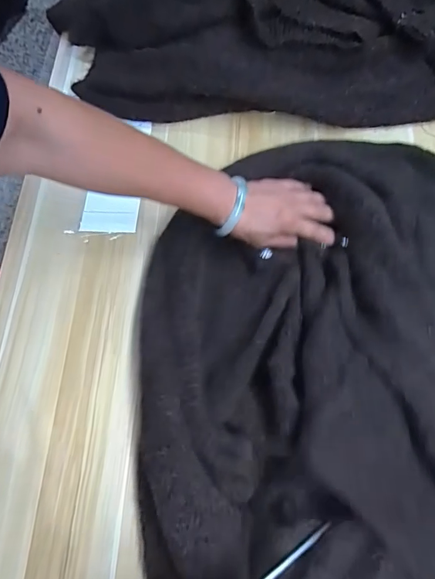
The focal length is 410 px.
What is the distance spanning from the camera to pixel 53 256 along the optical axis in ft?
1.77

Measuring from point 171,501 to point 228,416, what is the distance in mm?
91

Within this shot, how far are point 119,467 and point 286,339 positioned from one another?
0.728 feet

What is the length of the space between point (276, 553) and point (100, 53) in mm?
659

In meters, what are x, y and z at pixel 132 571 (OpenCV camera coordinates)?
(-0.081, 0.268, 0.431)

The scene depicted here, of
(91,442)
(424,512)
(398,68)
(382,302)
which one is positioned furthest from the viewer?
(398,68)

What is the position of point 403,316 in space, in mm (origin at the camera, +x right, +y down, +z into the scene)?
(184, 25, 404)

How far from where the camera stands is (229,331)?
1.544 ft

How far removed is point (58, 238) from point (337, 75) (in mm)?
432

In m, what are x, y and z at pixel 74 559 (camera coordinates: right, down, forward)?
(-0.136, 0.258, 0.432)

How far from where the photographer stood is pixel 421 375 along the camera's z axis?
0.39 m

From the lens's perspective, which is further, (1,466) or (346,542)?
(1,466)

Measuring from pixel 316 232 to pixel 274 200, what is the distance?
0.07m

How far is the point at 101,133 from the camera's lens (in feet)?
1.13

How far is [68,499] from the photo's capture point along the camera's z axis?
18.04 inches

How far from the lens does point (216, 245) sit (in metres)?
0.49

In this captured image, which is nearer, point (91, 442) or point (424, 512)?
point (424, 512)

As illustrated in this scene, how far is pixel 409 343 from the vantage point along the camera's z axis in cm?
39.7

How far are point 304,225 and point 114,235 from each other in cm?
24.7

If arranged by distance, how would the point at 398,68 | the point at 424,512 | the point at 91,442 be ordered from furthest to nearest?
the point at 398,68 → the point at 91,442 → the point at 424,512

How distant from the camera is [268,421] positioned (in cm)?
43.4

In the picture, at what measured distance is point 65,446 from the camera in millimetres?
477

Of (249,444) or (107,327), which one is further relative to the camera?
(107,327)
